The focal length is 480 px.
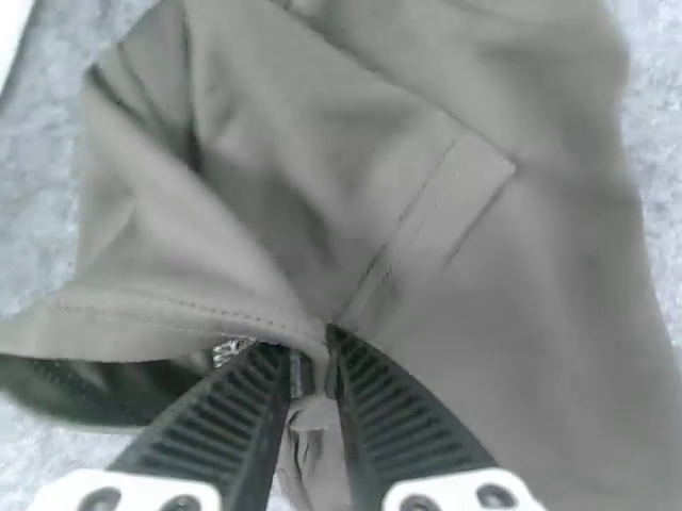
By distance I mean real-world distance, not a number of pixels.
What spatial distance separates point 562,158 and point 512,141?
0.057ft

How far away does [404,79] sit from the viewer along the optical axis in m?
0.143

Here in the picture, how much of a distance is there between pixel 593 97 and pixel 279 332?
4.58 inches

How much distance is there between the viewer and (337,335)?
0.413 feet

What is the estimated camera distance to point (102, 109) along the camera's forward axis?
13.3 centimetres

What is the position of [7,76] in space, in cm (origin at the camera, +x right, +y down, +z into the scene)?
(-9.9, -5.2, 13.8)

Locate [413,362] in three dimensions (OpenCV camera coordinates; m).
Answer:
(0.022, 0.037, 0.167)

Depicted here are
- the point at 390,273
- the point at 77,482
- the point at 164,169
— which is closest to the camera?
the point at 77,482

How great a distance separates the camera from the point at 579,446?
176mm

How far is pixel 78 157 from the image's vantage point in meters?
0.146

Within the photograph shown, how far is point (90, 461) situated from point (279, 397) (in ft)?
0.411

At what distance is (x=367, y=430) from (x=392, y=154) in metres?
0.086

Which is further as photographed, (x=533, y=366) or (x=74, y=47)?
(x=533, y=366)

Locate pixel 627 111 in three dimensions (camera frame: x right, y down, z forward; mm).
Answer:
(86, -45, 151)

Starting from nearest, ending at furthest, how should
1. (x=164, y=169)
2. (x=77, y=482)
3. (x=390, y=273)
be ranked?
(x=77, y=482) < (x=164, y=169) < (x=390, y=273)

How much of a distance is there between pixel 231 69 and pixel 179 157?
2.9 cm

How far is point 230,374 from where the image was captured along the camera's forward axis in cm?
10.6

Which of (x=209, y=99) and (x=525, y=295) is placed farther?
(x=525, y=295)

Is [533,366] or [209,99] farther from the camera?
[533,366]

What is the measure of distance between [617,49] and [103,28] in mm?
150

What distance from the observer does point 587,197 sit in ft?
0.512

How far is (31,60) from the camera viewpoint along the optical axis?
0.137m

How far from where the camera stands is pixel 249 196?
0.148 meters
